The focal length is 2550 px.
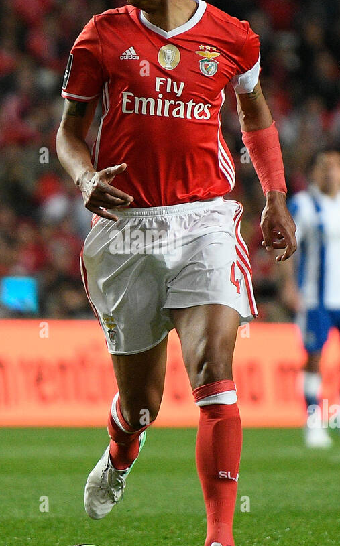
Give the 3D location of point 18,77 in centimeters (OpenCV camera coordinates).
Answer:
(-186, -240, 3125)

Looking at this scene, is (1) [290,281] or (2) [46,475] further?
(1) [290,281]

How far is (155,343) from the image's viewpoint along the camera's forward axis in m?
9.82

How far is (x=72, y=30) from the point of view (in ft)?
110

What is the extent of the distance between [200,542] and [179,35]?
9.35 feet

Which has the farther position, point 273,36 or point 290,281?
point 273,36

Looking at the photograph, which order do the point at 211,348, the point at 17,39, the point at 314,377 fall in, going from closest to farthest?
1. the point at 211,348
2. the point at 314,377
3. the point at 17,39

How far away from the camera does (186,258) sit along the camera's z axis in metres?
9.46

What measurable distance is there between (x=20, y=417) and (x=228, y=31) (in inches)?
545

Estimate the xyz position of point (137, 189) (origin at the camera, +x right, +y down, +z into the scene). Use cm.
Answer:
(-12, -31, 958)

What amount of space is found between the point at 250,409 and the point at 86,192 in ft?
49.8

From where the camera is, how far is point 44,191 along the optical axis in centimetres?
2935

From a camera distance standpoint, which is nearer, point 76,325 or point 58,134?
point 58,134

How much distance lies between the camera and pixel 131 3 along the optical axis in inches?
380

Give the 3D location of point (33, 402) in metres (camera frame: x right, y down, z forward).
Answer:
(-1.25, 1.19, 23.49)

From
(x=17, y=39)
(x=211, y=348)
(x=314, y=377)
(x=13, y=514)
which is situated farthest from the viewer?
(x=17, y=39)

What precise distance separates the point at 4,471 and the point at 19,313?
8.23 m

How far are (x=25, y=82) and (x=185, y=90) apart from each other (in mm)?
21670

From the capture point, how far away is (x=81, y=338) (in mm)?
23696

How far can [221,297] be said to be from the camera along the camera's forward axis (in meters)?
9.30

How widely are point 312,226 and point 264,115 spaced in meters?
10.6

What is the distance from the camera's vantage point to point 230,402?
360 inches

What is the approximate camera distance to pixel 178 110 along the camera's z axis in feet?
31.3
